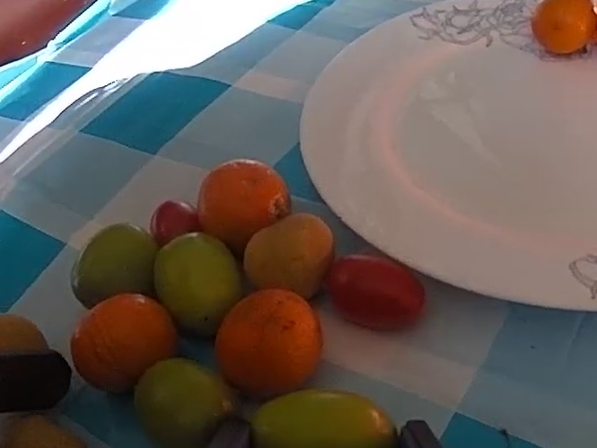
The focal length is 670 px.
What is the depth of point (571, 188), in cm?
22.3
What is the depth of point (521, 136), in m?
0.245
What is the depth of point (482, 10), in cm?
30.0
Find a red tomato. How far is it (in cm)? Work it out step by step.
Position in the image: (373, 292)
Opposite edges: (328, 272), (421, 313)
Apparent size = √((421 - 328)² + (313 - 272)²) = 102 px
Real size ≈ 3.1 cm
Distance from the camera = focal length × real size / apparent size = 670 × 3.1 / 102 = 20.4 cm
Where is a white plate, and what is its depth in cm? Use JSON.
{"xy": [522, 174], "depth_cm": 23.1}
